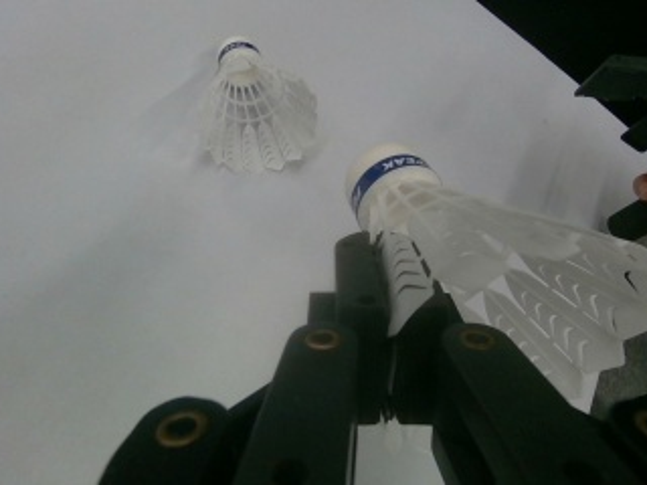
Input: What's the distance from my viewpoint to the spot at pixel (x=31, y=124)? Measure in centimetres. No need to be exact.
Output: Approx. 21 centimetres
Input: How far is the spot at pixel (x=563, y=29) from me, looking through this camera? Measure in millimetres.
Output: Approx. 451 millimetres
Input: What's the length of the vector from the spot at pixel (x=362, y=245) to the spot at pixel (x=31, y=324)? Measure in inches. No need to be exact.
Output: Approx. 6 inches
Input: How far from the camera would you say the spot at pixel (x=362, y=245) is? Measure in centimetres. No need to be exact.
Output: Approx. 11 centimetres
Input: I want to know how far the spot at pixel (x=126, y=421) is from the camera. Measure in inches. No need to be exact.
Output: Approx. 7 inches
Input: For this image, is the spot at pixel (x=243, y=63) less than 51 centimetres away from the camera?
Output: Yes
